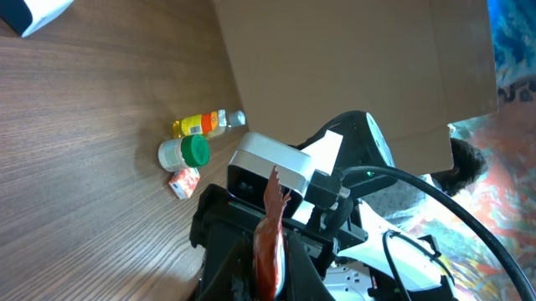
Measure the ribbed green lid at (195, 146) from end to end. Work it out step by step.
Actual size: about 6.1 cm
Edges: (195, 135), (195, 166)
Apparent size = 166 - 135 = 31 px
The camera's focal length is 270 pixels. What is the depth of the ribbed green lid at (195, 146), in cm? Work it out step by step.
Distance = focal length * actual size / apparent size = 270 * 6.1 / 31 = 53.1 cm
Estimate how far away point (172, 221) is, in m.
0.546
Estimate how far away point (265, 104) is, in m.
0.973
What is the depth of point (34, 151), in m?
0.334
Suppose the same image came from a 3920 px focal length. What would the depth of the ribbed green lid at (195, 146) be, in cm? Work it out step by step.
Distance = focal length * actual size / apparent size = 3920 * 6.1 / 31 = 771.4 cm
